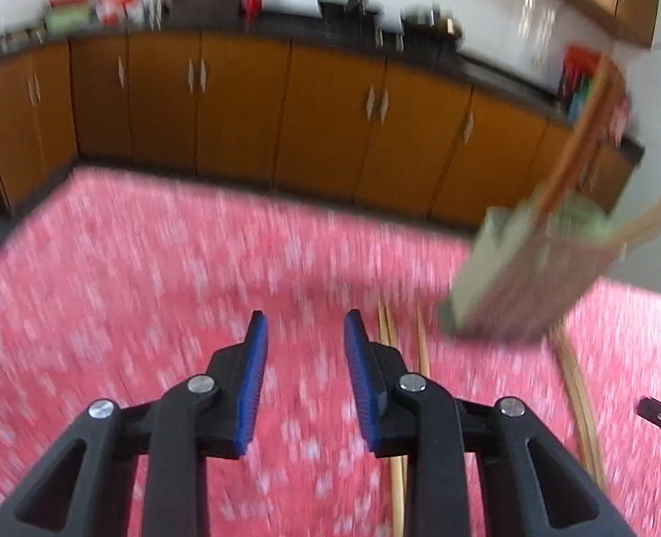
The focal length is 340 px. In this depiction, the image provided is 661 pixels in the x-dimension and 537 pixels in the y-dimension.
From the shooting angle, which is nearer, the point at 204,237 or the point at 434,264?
the point at 204,237

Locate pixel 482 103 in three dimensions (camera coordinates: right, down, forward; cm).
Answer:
(64.0, -66.1, 115.6)

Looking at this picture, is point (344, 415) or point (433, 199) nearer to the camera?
point (344, 415)

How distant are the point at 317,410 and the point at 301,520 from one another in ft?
0.260

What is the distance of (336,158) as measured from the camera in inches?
54.19

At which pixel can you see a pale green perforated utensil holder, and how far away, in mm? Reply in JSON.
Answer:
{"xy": [534, 273], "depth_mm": 222}

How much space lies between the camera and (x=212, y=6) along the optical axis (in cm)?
127.7

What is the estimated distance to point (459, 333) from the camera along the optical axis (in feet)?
0.914

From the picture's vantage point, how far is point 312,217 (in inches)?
14.83

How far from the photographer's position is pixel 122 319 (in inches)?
8.82

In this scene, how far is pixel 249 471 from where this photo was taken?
0.573 ft

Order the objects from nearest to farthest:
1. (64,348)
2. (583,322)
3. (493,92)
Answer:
(64,348) < (583,322) < (493,92)

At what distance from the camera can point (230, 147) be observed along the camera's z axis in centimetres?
135.9

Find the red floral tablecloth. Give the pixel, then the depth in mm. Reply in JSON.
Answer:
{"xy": [118, 319], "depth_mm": 223}

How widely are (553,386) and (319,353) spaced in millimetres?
240

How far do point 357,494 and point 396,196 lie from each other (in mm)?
1421

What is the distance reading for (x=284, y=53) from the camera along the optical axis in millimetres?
1076

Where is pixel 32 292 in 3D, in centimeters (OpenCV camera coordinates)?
(-25.9, 2.9, 20.6)

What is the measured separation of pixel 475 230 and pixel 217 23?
61.43 inches
